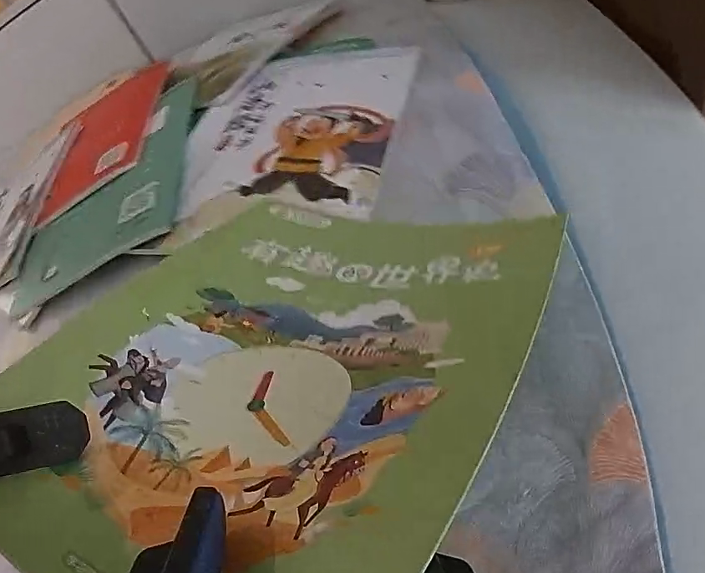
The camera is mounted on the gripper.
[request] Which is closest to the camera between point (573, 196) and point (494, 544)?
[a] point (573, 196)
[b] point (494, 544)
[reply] [b]
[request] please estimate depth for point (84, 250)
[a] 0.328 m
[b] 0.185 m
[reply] [a]
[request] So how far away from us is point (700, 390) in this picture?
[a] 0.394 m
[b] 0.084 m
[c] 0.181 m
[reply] [c]
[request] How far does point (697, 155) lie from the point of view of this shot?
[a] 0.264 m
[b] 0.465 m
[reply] [a]
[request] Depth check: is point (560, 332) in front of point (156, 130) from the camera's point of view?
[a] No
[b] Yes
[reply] [b]
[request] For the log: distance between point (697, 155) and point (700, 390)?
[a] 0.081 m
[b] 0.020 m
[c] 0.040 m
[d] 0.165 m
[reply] [d]
